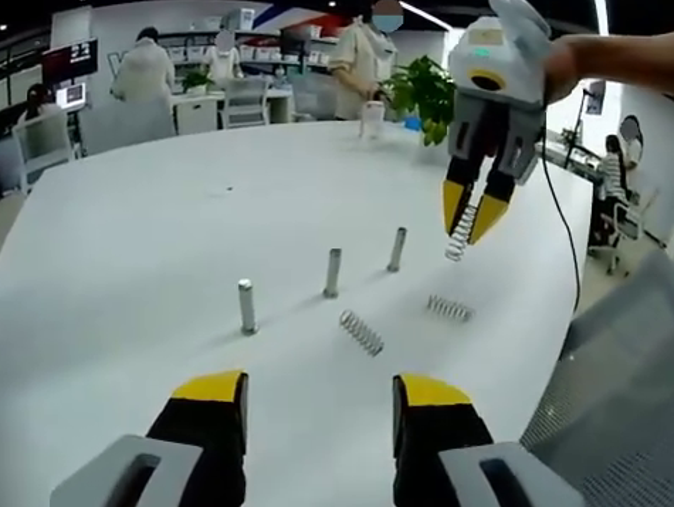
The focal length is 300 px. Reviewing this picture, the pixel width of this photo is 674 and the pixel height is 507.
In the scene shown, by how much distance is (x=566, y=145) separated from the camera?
3020mm

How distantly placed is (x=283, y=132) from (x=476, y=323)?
3.236 ft

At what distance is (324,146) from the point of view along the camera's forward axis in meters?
0.911

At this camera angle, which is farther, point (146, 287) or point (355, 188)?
point (355, 188)

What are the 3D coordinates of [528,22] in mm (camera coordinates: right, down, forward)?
(128, -148, 121)

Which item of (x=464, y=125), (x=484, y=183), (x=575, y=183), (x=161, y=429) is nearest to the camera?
(x=161, y=429)

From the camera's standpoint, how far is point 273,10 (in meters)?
4.468

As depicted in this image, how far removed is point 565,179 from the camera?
3.755 feet

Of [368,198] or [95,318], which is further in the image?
[368,198]

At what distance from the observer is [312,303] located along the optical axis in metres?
0.320

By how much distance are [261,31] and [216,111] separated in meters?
3.371

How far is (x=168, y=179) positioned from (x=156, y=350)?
480 millimetres

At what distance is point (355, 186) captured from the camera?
0.630m

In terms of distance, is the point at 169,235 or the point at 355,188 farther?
the point at 355,188

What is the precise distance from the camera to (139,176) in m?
0.588

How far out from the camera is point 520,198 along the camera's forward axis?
2.389ft

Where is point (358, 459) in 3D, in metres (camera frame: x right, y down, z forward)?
(0.017, 0.151, 0.182)

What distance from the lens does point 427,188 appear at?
676mm

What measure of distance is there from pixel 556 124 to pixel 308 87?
15.160 ft

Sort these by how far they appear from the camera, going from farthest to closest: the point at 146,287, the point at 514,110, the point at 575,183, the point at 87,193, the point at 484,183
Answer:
1. the point at 575,183
2. the point at 484,183
3. the point at 87,193
4. the point at 146,287
5. the point at 514,110

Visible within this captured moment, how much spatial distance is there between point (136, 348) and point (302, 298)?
0.184 m

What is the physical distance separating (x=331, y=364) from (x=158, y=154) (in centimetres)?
83.2

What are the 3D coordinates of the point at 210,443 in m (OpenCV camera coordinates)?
(-0.033, 0.051, 0.063)
